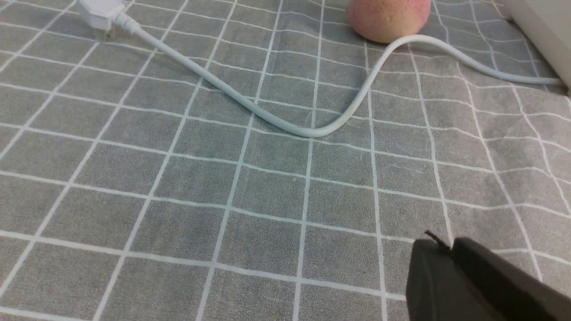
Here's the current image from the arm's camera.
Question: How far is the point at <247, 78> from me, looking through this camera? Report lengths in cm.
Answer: 33.1 centimetres.

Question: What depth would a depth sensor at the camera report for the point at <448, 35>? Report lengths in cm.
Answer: 45.5 centimetres.

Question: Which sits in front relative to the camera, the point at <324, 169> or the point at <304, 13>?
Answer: The point at <324, 169>.

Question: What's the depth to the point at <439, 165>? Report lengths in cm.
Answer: 29.6 centimetres.

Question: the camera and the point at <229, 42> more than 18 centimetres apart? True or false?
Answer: True.

